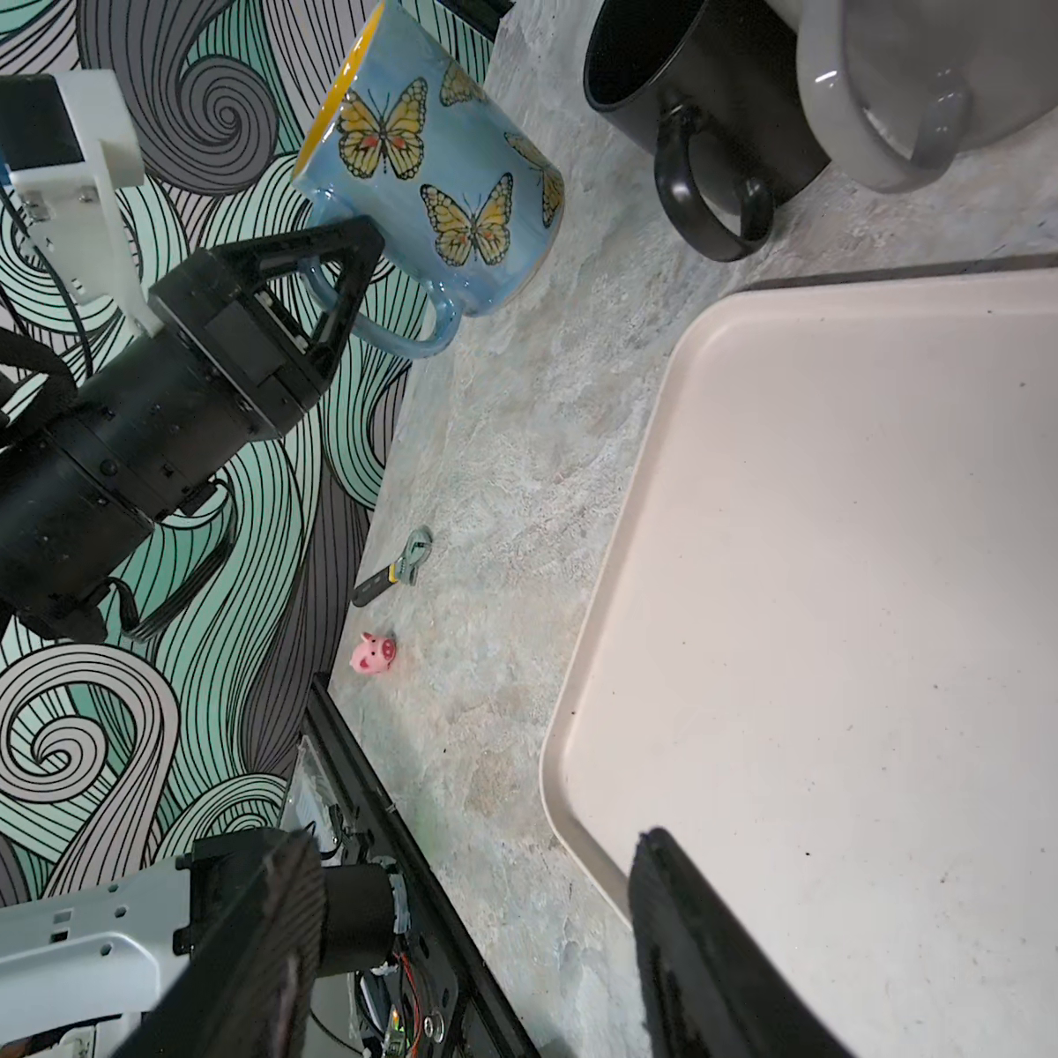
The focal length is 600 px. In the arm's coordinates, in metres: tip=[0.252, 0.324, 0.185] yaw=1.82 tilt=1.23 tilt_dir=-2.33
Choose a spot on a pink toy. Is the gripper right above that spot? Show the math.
Pink toy: at (374, 655)
Going straight down, the gripper lands at: (949, 855)
Gap right in the image ~ -0.392 m
Gap up in the image ~ 0.139 m
Image right, in the arm's axes = (cos(yaw), sin(yaw)) = (cos(1.82), sin(1.82)) = (-0.247, 0.969)
Image up, in the arm's axes = (-sin(yaw), cos(yaw)) = (-0.969, -0.247)
Move = gap right * image right + gap up * image up = -0.392 * (-0.247, 0.969) + 0.139 * (-0.969, -0.247) = (-0.038, -0.414) m
Goal = tip + move = (0.252, 0.324) + (-0.038, -0.414) = (0.214, -0.090) m
Length of the move = sqrt((-0.038)**2 + (-0.414)**2) = 0.416 m
Lined up (within 0.02 m)? 0.416 >= 0.02, so no
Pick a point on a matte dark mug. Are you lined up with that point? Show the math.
Matte dark mug: at (691, 63)
Going straight down, the gripper lands at: (949, 855)
Gap right in the image ~ 0.025 m (measured parallel to the ground, though from here the point appears left of the landing spot)
Gap up in the image ~ 0.259 m
Image right, in the arm's axes = (cos(yaw), sin(yaw)) = (cos(1.82), sin(1.82)) = (-0.247, 0.969)
Image up, in the arm's axes = (-sin(yaw), cos(yaw)) = (-0.969, -0.247)
Move = gap right * image right + gap up * image up = 0.025 * (-0.247, 0.969) + 0.259 * (-0.969, -0.247) = (-0.257, -0.040) m
Goal = tip + move = (0.252, 0.324) + (-0.257, -0.040) = (-0.005, 0.284) m
Length of the move = sqrt((-0.257)**2 + (-0.040)**2) = 0.260 m
Lined up (within 0.02 m)? 0.260 >= 0.02, so no
